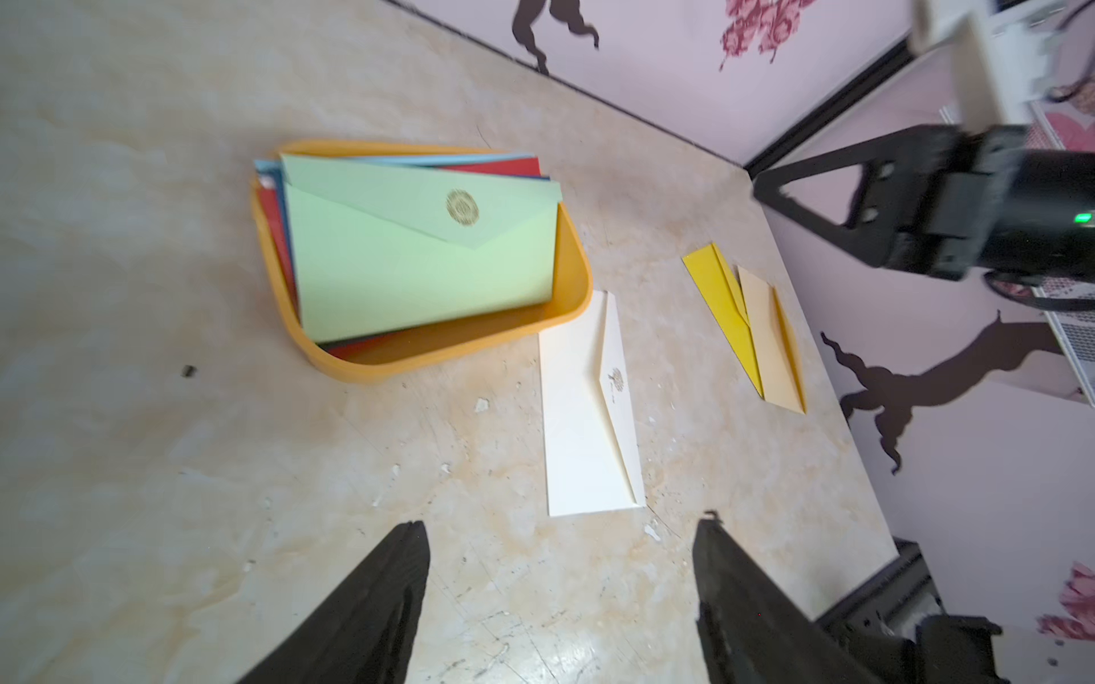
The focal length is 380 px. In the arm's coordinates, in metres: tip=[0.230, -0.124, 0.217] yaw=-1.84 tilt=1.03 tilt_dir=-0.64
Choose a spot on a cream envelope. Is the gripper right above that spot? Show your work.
Cream envelope: pixel (591, 445)
Going straight down, the gripper lands at: (391, 535)
Error right in the picture ≈ 0.170 m
Error up in the picture ≈ 0.071 m
Picture right, in the arm's axes = (cos(yaw), sin(yaw)) = (cos(-1.84), sin(-1.84)) = (-0.266, -0.964)
Picture up, in the arm's axes = (-sin(yaw), cos(yaw)) = (0.964, -0.266)
Move = error right * picture right + error up * picture up = 0.170 * (-0.266, -0.964) + 0.071 * (0.964, -0.266) = (0.023, -0.183) m
New position = tip + move = (0.230, -0.124) + (0.023, -0.183) = (0.253, -0.307) m
Length of the move = sqrt(0.023^2 + (-0.183)^2) = 0.184 m
Lined up (within 0.02 m)? 0.184 >= 0.02, so no
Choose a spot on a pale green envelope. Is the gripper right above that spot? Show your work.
Pale green envelope: pixel (408, 269)
Going straight down, the gripper lands at: (391, 535)
Error right in the picture ≈ -0.025 m (measured parallel to the ground, though from here the point appears right of the landing spot)
Error up in the picture ≈ 0.159 m
Picture right, in the arm's axes = (cos(yaw), sin(yaw)) = (cos(-1.84), sin(-1.84)) = (-0.266, -0.964)
Picture up, in the arm's axes = (-sin(yaw), cos(yaw)) = (0.964, -0.266)
Move = error right * picture right + error up * picture up = -0.025 * (-0.266, -0.964) + 0.159 * (0.964, -0.266) = (0.160, -0.018) m
New position = tip + move = (0.230, -0.124) + (0.160, -0.018) = (0.390, -0.142) m
Length of the move = sqrt(0.160^2 + (-0.018)^2) = 0.161 m
Lined up (within 0.02 m)? 0.161 >= 0.02, so no
